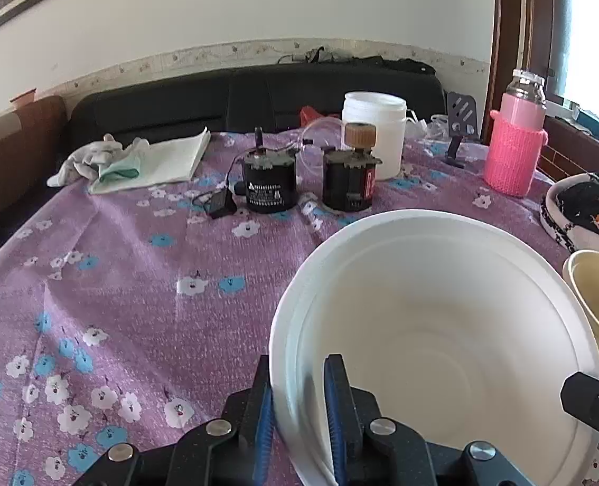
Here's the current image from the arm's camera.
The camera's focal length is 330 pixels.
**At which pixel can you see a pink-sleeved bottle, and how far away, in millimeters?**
[515, 146], 365mm

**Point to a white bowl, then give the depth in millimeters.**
[441, 324], 159mm

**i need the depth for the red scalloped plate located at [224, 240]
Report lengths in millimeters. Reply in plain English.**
I can't answer that: there isn't a red scalloped plate in the photo.

